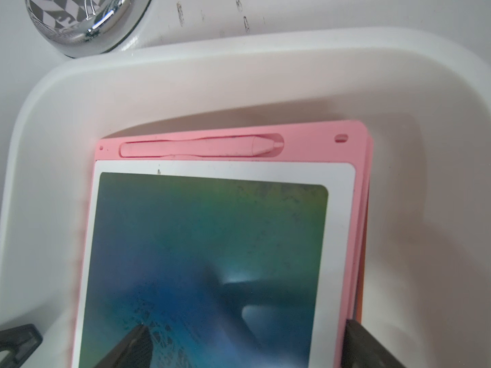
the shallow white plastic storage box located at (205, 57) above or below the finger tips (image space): Above.
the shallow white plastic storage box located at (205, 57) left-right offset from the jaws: 0.7 cm left.
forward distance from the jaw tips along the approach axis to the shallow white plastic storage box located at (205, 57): 6.1 cm.
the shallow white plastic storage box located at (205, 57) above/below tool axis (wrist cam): 9.6 cm up.
